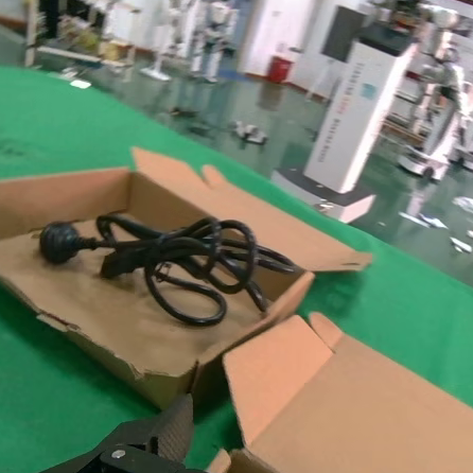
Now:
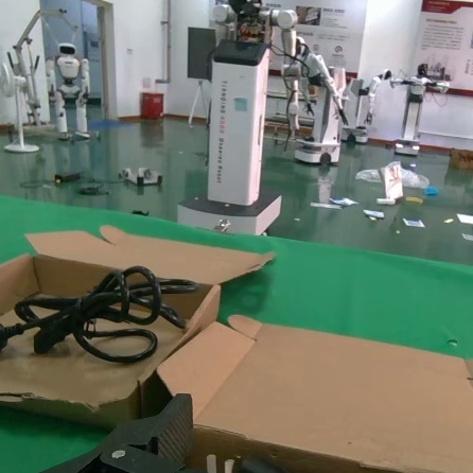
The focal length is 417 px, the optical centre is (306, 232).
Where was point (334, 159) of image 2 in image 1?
[437, 176]
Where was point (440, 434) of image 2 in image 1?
out of view
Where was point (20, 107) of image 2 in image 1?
[166, 38]
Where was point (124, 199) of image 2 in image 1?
[225, 149]
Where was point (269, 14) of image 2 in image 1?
[428, 8]
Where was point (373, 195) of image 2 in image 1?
[466, 226]
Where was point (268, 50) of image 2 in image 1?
[415, 45]
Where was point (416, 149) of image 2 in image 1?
out of view
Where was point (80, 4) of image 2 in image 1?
out of view
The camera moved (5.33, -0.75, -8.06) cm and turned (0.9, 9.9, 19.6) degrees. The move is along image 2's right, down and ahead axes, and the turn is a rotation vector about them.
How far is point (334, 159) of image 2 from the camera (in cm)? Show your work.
Match in image 1: (437, 176)
Lens distortion: small
With the camera's turn undone = (437, 176) rotated by (-0.9, -9.9, -19.6) degrees = (338, 157)
Shift in x = 338 - 334 = 4 px, too small to triangulate
Depth by eye ≈ 554.6 cm
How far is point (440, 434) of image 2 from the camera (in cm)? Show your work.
Match in image 1: out of view, so can't triangulate
Depth by eye ≈ 32.9 cm
